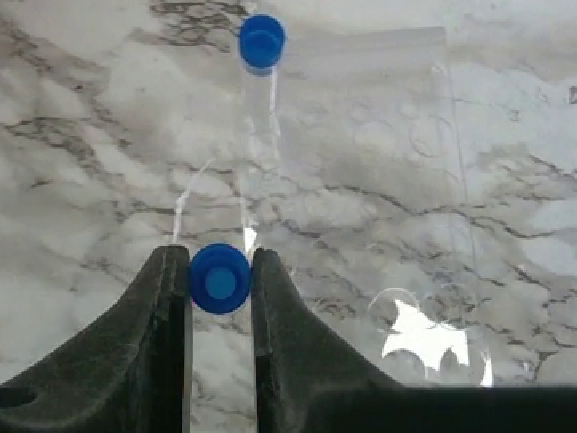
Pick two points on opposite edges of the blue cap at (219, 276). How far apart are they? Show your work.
Physical size: about 1.3 cm
Edge pixels: (219, 243), (219, 313)
Size in pixels = 313 - 243 = 70 px
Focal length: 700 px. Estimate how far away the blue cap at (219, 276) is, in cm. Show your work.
Depth = focal length * physical size / size in pixels = 700 * 1.3 / 70 = 13.0 cm
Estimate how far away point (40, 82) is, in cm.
28.0
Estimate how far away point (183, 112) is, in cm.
27.4
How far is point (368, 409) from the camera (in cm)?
3.3
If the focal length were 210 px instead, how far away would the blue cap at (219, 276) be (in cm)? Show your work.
Depth = focal length * physical size / size in pixels = 210 * 1.3 / 70 = 3.9 cm
